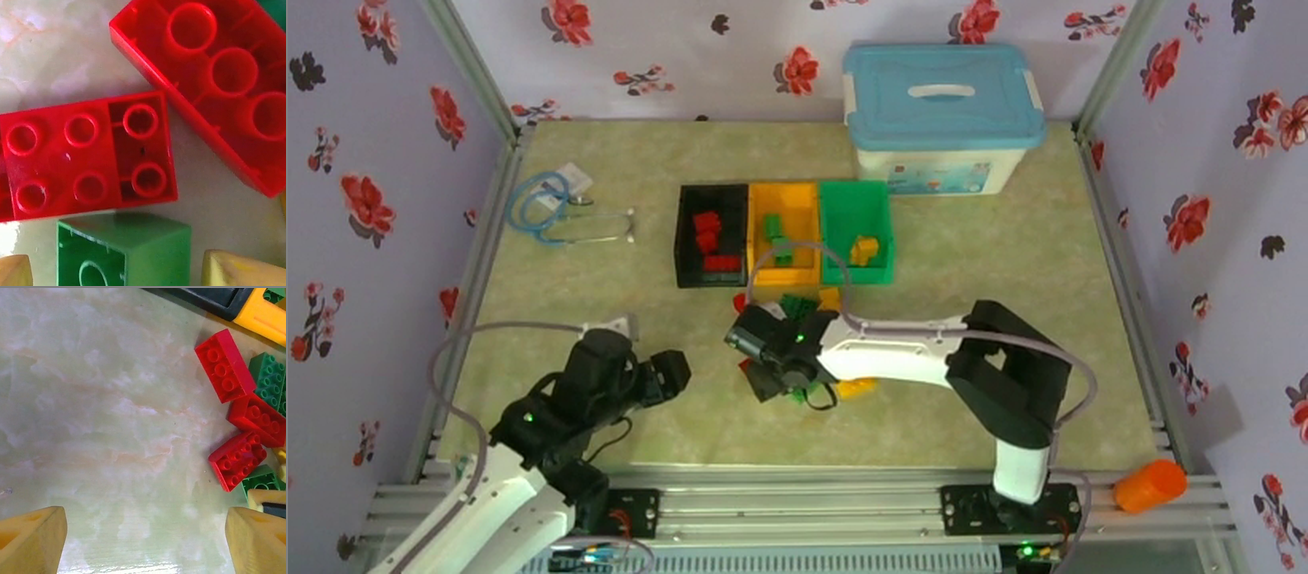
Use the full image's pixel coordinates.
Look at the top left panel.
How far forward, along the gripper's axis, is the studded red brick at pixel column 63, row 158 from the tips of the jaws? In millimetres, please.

11 millimetres

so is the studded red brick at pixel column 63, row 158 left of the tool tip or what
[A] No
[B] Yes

[B] Yes

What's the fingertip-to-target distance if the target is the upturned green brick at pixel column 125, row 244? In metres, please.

0.011 metres

